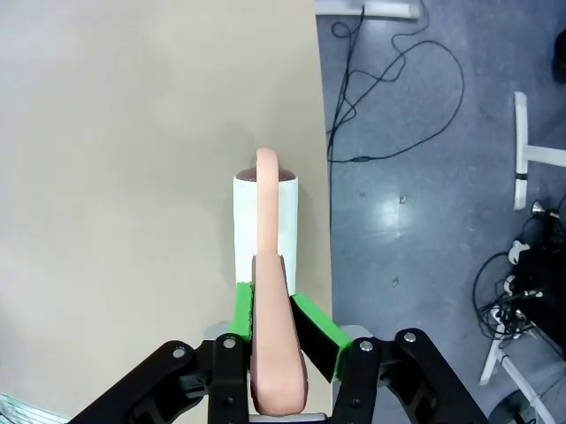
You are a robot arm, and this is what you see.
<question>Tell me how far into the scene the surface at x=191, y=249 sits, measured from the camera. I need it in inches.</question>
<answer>~10.4 inches</answer>
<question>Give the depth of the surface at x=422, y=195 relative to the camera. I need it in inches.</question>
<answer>~43.7 inches</answer>
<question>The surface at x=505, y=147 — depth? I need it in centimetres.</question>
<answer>~105.1 centimetres</answer>
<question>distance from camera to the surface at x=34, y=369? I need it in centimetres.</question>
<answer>~32.0 centimetres</answer>
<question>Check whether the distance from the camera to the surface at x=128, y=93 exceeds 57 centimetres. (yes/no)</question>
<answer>No</answer>
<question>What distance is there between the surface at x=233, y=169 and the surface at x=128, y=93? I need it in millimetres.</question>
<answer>~114 millimetres</answer>
